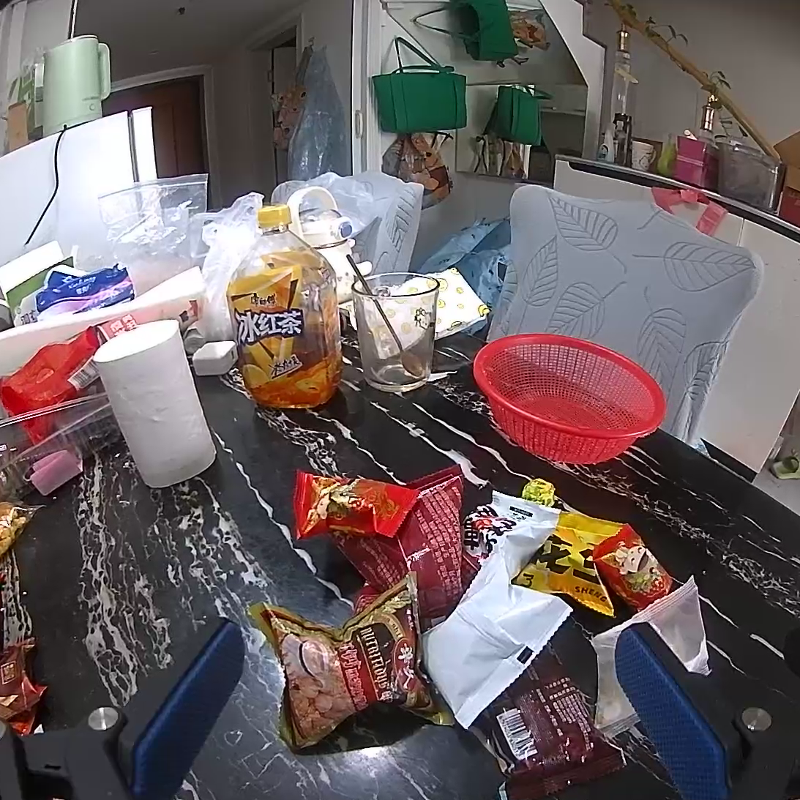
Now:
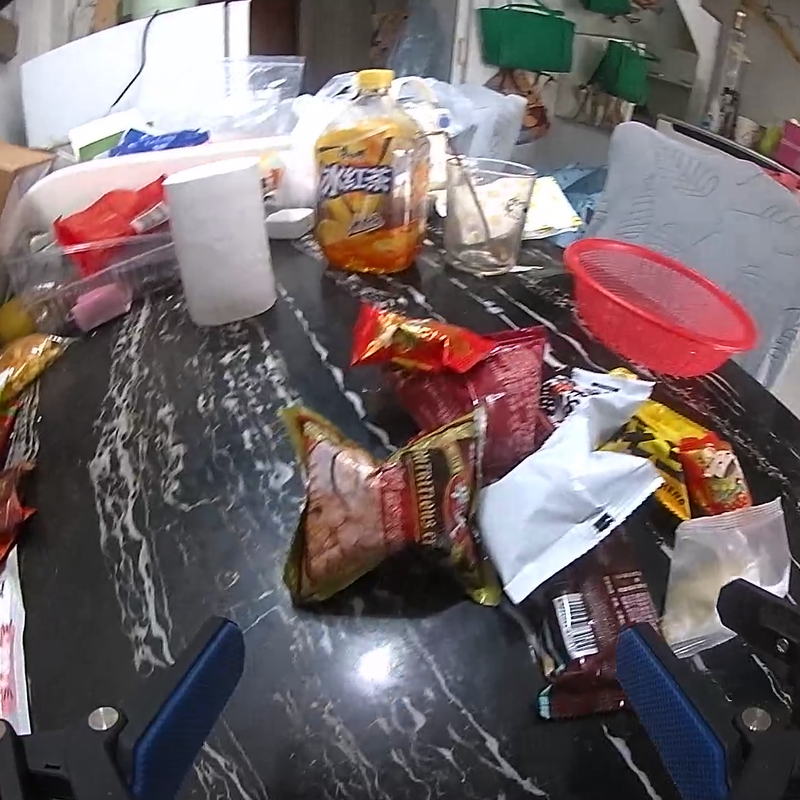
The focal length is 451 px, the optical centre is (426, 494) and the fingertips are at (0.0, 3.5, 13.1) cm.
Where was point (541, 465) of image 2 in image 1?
[468, 614]
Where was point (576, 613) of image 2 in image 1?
[516, 725]
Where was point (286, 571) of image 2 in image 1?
[280, 728]
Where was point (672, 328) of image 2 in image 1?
[580, 431]
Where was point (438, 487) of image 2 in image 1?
[386, 654]
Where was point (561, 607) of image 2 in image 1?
[503, 722]
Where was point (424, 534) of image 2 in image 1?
[382, 694]
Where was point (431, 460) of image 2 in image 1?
[376, 636]
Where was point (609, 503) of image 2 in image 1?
[528, 638]
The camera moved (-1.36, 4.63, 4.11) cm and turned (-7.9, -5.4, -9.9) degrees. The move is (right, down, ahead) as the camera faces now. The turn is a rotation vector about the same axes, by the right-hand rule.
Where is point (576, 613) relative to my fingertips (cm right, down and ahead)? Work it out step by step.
In image 1: (516, 725)
Lens distortion: too large to triangulate
Depth by eye ≈ 16.7 cm
Right of the camera ≈ 6.0 cm
Down from the camera ≈ 4.7 cm
From the fingertips = (right, down, depth) - fingertips = (6.0, 4.7, 16.7) - (0.0, 3.5, 13.1) = (6.0, 1.2, 3.6) cm
Is that point where the fingertips would close? no
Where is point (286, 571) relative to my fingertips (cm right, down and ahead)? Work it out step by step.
In image 1: (280, 728)
Lens distortion: too large to triangulate
Depth by eye ≈ 17.5 cm
Right of the camera ≈ -5.7 cm
Down from the camera ≈ 3.1 cm
From the fingertips = (right, down, depth) - fingertips = (-5.7, 3.1, 17.5) - (0.0, 3.5, 13.1) = (-5.7, -0.4, 4.4) cm
Is that point where the fingertips would close? no
